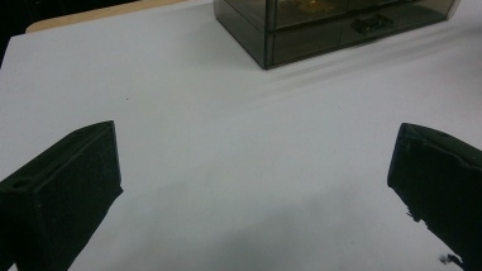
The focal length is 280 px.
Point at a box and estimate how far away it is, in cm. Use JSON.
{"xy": [340, 13], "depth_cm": 24.2}
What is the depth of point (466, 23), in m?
0.299
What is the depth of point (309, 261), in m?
0.133
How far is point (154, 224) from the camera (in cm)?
15.1
